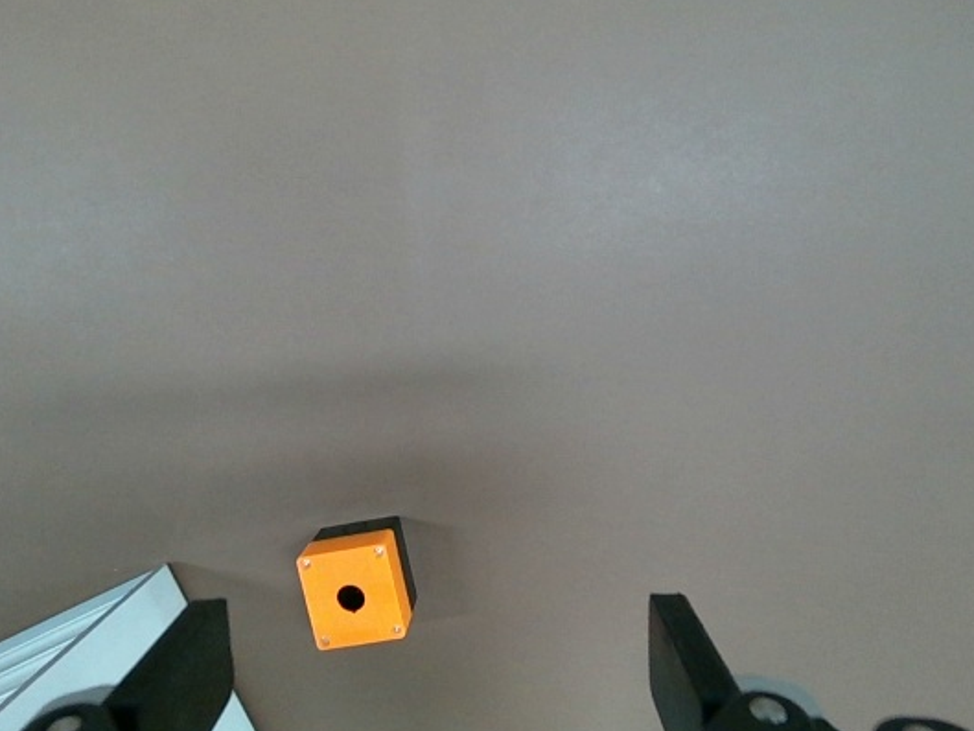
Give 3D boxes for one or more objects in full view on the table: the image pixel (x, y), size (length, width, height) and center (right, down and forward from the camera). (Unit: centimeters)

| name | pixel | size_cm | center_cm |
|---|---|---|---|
| orange and black cube | [358, 586] | [8.7, 8.0, 6.0] | [-10.0, 17.0, 58.4] |

